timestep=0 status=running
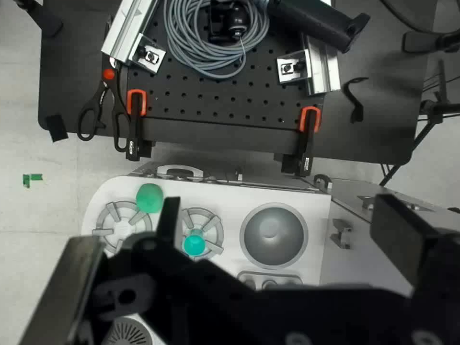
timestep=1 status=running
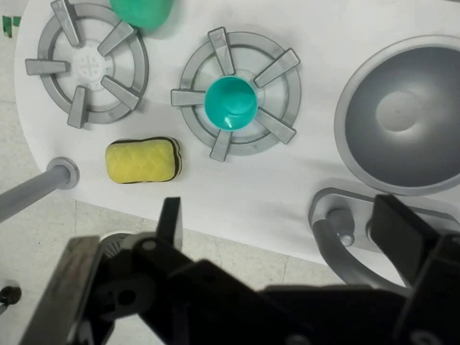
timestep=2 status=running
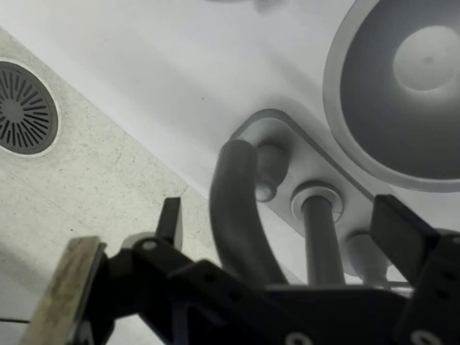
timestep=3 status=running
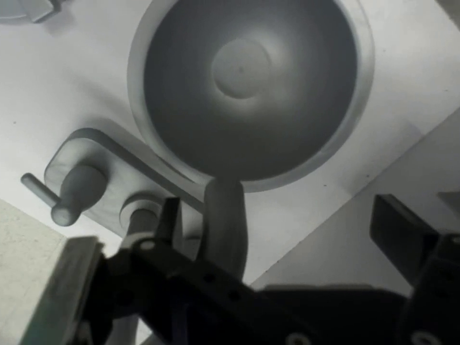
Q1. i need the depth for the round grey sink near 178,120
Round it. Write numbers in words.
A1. Ten inches

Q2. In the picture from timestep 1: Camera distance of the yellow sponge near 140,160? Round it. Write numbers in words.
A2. Seventeen inches

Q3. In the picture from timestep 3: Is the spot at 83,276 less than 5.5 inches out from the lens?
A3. Yes

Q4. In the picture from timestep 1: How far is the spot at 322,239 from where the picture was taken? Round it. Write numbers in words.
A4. Thirteen inches

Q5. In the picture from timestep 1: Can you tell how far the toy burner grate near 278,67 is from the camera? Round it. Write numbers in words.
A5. Fifteen inches

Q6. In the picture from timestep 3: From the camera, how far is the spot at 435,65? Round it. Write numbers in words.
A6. Ten inches

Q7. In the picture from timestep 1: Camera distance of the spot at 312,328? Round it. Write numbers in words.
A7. Three inches

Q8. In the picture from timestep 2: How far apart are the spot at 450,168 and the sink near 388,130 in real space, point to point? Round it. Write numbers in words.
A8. Two inches

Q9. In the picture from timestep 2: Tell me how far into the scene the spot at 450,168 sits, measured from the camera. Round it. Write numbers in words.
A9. Ten inches

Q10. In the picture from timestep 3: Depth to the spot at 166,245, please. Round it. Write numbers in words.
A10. Five inches

